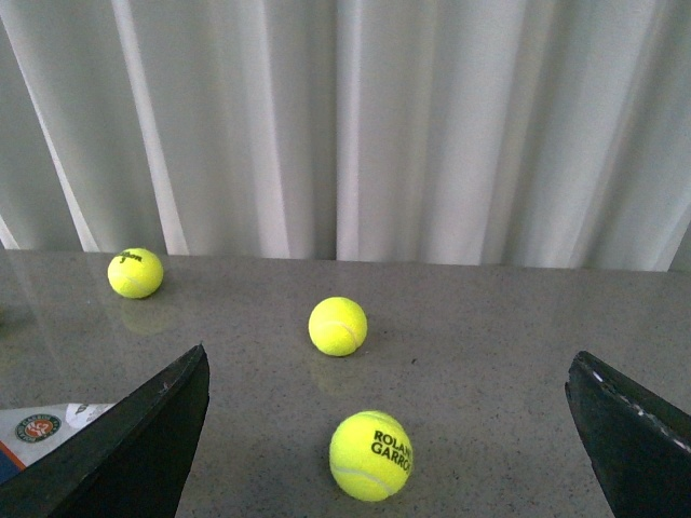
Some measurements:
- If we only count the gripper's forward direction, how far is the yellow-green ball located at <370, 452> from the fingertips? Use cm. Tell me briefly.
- Roughly 13.1 centimeters ahead of the tips.
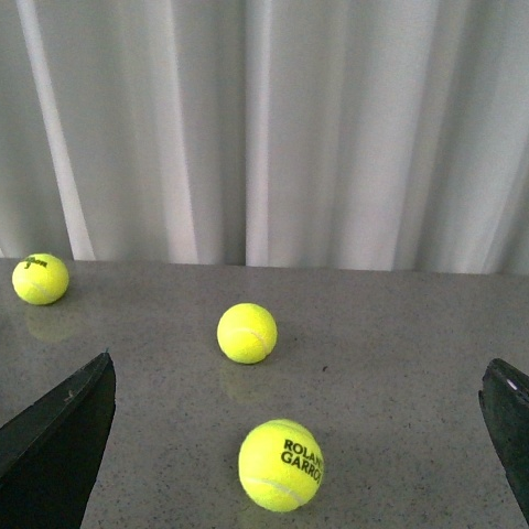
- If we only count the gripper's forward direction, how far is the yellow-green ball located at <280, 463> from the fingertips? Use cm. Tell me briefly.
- Roughly 13.0 centimeters ahead of the tips.
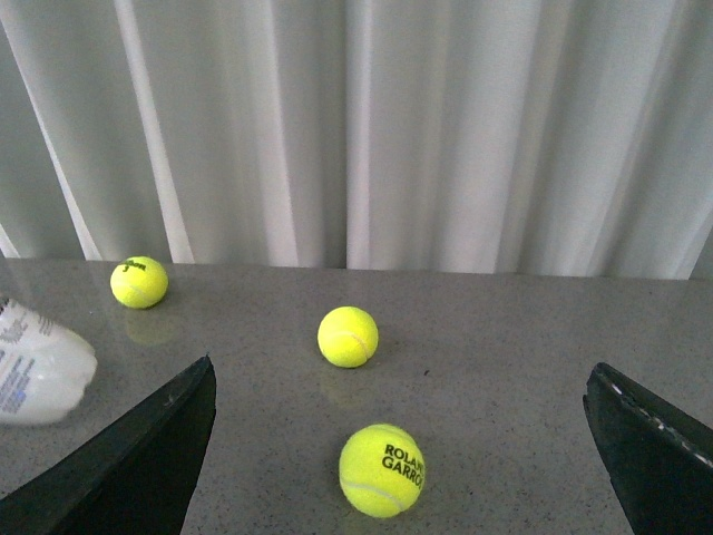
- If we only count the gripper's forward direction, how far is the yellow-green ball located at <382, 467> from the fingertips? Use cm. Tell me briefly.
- Roughly 13.1 centimeters ahead of the tips.
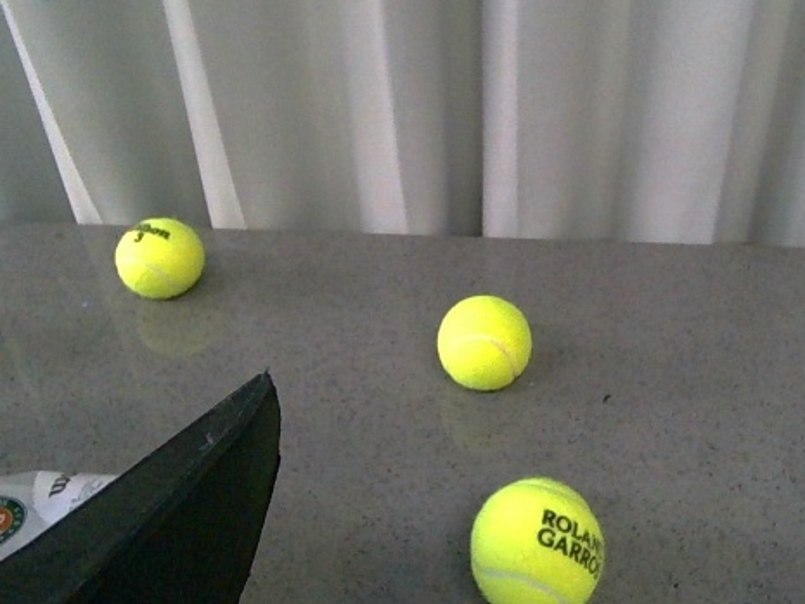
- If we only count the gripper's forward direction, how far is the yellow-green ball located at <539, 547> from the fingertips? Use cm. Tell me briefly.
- Roughly 13.0 centimeters ahead of the tips.
